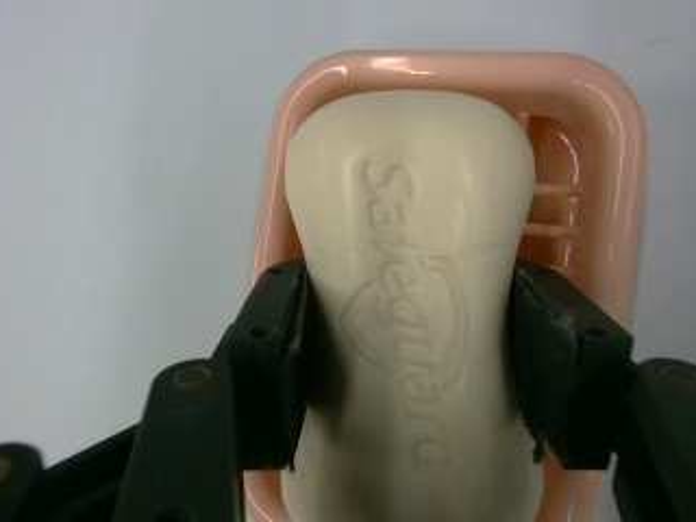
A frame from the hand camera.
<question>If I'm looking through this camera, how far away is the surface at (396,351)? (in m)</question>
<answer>Looks like 0.083 m.</answer>
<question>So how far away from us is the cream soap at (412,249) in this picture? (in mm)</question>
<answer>The camera is 82 mm from the cream soap at (412,249).</answer>
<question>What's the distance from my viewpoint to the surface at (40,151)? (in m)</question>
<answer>The camera is 0.198 m from the surface at (40,151).</answer>
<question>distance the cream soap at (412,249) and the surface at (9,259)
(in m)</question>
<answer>Just about 0.195 m.</answer>
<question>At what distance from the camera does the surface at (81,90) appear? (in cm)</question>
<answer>It's about 19.2 cm away.</answer>
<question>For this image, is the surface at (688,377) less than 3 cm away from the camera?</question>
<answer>nope</answer>
